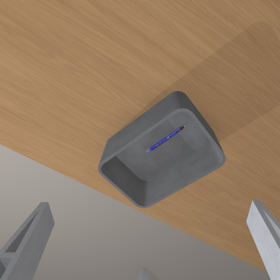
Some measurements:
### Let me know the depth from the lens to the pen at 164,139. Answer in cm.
44.0 cm.

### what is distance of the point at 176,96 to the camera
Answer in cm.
38.0 cm.

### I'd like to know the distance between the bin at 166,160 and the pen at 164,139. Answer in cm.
5.2 cm.

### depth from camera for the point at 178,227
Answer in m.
0.575 m.

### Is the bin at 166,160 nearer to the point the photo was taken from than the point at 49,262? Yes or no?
Yes.

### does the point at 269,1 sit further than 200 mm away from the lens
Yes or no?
Yes.

